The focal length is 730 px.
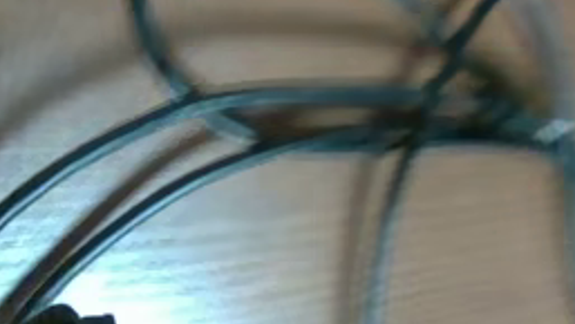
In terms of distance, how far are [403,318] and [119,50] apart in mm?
122

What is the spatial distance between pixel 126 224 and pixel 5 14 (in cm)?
5.9

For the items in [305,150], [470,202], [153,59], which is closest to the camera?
[153,59]

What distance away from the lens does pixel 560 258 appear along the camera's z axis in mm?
252

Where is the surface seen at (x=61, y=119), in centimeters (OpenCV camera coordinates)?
(-5.3, -1.1, 17.8)

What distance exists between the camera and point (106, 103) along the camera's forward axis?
0.595ft

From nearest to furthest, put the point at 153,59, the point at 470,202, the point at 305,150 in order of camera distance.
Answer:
the point at 153,59 < the point at 305,150 < the point at 470,202

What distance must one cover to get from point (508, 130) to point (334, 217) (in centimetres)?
6.4

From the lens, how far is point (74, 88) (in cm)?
17.8

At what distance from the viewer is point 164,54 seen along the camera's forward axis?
0.182 meters

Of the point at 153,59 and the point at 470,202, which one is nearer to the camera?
the point at 153,59

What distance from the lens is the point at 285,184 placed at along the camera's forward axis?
8.07 inches

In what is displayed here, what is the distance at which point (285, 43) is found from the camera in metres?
0.193

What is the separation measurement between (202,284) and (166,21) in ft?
0.238

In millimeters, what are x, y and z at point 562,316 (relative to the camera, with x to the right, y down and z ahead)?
(100, 56, 261)

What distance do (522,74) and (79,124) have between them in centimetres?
13.3

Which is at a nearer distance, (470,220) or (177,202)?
(177,202)

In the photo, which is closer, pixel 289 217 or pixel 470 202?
pixel 289 217

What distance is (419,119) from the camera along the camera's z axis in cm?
21.4

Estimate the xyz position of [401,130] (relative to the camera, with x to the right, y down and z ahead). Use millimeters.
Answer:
(34, -9, 213)

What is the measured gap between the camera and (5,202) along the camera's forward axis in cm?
18.0

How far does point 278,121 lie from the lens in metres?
0.199
